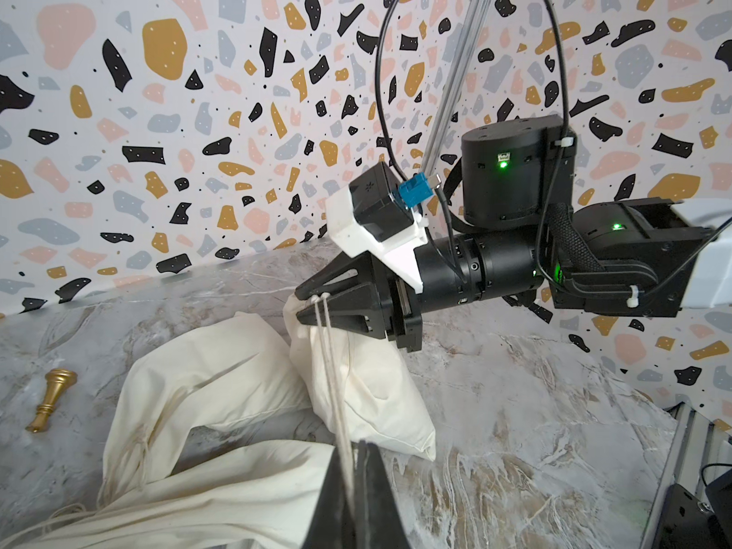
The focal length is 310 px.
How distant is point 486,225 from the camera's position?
22.7cm

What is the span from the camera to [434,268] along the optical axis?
237 millimetres

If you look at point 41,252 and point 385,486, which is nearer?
point 385,486

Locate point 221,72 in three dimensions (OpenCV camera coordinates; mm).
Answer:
(-218, -284, 467)

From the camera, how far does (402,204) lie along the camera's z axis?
0.18m

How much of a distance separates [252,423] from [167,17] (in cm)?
50.2

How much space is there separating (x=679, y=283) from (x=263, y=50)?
57.0 cm

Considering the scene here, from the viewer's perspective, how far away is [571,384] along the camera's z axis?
58.4 centimetres

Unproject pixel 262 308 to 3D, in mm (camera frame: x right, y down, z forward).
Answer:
(-187, 58, 544)

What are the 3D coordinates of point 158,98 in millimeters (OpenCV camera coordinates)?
(-292, -230, 431)

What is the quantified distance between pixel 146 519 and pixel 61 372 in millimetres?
252

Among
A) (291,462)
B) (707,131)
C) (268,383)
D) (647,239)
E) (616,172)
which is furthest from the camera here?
(616,172)

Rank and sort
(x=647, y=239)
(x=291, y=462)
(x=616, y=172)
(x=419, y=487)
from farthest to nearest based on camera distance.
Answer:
(x=616, y=172) → (x=419, y=487) → (x=291, y=462) → (x=647, y=239)

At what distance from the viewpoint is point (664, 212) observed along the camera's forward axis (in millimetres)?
230

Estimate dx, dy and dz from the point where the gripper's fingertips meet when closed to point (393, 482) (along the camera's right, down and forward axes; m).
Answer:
(0.037, 0.195, 0.291)

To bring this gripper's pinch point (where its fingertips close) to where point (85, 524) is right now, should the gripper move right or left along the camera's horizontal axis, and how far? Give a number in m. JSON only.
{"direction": "left", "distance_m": 0.212}

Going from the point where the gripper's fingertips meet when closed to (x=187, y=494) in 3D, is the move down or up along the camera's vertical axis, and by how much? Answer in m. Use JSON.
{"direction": "down", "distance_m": 0.137}

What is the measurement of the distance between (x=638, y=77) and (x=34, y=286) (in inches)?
40.97

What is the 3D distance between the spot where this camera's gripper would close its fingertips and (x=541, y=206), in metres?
0.20

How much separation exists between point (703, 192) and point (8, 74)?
992mm

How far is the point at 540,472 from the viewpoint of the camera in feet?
1.45

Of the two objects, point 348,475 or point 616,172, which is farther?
point 616,172

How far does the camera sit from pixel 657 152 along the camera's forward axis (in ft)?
1.89

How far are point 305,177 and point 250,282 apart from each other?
0.796 ft

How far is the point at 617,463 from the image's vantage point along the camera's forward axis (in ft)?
1.58

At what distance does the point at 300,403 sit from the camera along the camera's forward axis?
1.333ft

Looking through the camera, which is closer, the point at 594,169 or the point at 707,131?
the point at 707,131
